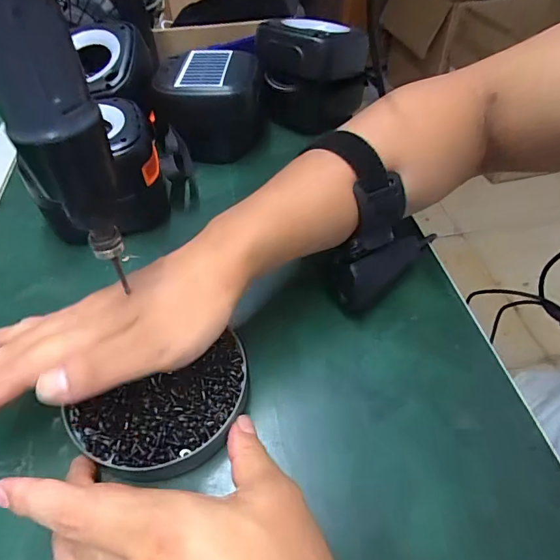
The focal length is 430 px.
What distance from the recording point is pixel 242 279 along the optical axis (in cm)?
24.2

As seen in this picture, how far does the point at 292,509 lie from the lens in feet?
0.640

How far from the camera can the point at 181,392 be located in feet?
0.858

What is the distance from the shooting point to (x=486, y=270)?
1.296 metres

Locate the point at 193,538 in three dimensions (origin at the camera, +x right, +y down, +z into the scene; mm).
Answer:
(-35, 104, 172)

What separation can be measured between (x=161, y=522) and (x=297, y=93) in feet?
1.382

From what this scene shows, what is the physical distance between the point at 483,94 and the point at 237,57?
269 mm

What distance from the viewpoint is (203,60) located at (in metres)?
0.446

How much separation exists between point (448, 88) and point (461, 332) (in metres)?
0.167

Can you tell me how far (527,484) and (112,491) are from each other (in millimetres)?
219

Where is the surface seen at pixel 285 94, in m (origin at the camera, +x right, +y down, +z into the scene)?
(0.005, -0.201, 0.460)

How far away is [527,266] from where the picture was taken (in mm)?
1278

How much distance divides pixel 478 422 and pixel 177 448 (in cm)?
18.1

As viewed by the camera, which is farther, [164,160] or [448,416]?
[164,160]

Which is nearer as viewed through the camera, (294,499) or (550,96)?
(294,499)

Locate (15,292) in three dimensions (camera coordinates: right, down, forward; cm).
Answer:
(-21.8, 1.0, 33.8)

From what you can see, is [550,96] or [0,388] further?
[550,96]

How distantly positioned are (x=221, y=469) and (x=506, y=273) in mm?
1256

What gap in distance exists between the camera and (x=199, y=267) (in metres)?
0.233

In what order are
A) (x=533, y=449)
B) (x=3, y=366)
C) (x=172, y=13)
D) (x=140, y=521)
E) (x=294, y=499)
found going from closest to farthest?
1. (x=140, y=521)
2. (x=294, y=499)
3. (x=3, y=366)
4. (x=533, y=449)
5. (x=172, y=13)

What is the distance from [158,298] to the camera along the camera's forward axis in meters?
0.216

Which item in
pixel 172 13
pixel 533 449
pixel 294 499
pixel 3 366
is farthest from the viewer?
pixel 172 13

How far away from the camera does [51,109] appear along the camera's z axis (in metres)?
0.134
